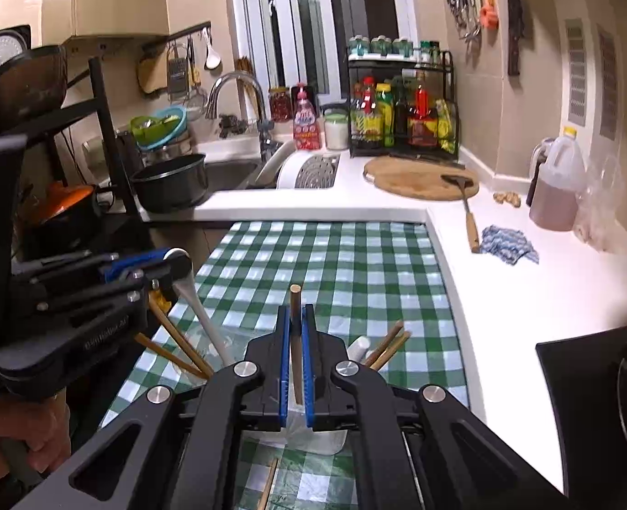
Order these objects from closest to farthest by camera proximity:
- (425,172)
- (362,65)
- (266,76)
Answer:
(425,172)
(362,65)
(266,76)

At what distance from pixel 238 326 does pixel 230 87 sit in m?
1.05

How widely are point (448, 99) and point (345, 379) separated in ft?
3.50

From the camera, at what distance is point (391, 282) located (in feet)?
1.62

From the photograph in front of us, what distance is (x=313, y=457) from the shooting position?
258 mm

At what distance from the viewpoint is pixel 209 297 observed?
1.612 ft

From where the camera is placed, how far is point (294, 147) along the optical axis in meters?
0.88

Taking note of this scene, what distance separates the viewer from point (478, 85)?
0.62 metres

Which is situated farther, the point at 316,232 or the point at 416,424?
the point at 316,232

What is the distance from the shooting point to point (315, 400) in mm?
72

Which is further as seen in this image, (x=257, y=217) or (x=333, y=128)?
(x=333, y=128)

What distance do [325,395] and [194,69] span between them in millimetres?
1354

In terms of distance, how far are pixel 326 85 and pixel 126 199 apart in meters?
0.92

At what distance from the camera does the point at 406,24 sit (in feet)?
2.69

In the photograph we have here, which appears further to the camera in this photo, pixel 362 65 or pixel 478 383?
pixel 362 65

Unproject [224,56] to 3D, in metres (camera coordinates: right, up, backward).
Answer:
(-0.368, 0.849, -0.939)

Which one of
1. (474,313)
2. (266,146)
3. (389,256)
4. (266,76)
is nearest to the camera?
(474,313)

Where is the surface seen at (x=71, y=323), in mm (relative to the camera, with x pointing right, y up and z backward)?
(-97, -29, -79)

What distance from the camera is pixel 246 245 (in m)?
0.63

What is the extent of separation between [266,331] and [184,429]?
0.37 metres

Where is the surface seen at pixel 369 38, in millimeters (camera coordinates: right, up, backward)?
(254, 899, -899)

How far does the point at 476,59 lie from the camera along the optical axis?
584 millimetres

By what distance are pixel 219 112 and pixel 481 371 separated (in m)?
1.27
